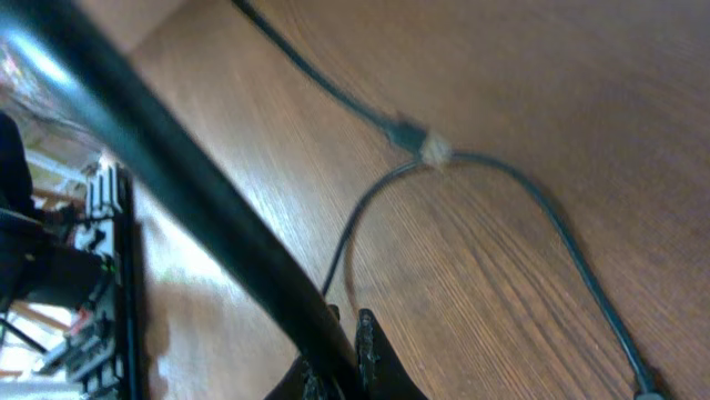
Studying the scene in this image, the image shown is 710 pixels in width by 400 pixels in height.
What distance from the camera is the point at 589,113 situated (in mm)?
265

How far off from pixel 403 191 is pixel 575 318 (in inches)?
5.99

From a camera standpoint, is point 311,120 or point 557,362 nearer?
point 557,362

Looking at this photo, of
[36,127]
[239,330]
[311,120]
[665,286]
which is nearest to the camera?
[665,286]

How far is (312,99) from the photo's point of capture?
416 mm

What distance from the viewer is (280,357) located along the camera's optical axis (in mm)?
296

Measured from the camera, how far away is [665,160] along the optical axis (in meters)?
0.230

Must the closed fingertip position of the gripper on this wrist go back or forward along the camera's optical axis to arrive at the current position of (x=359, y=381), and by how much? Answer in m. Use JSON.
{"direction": "back", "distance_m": 0.028}

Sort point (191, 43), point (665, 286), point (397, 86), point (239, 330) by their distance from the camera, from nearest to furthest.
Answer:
point (665, 286)
point (239, 330)
point (397, 86)
point (191, 43)

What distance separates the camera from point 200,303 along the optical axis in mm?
361

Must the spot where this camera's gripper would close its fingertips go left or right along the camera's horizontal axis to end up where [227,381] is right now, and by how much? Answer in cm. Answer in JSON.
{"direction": "left", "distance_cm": 10.7}

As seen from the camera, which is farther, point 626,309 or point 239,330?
point 239,330

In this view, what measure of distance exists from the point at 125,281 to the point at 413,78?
389mm

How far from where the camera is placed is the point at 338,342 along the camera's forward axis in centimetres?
6.4

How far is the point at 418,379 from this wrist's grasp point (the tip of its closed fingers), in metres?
0.177

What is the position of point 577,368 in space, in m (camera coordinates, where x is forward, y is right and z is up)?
(0.206, 0.130, -0.098)

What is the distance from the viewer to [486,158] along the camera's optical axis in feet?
0.942

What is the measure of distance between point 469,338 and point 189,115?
0.483 m

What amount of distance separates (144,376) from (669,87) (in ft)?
1.663

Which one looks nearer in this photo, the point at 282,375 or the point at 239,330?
the point at 282,375

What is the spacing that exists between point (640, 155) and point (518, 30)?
0.157 metres

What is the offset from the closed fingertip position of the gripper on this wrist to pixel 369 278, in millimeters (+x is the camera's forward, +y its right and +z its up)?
(195, 14, -29)

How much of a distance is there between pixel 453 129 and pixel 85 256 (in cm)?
39.9

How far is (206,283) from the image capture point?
14.52 inches

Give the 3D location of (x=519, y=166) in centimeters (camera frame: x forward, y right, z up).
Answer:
(27.2, 12.7, 2.4)

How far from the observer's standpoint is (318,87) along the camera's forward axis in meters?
0.419

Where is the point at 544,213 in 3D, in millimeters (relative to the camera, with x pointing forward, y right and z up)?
(250, 134, -11)
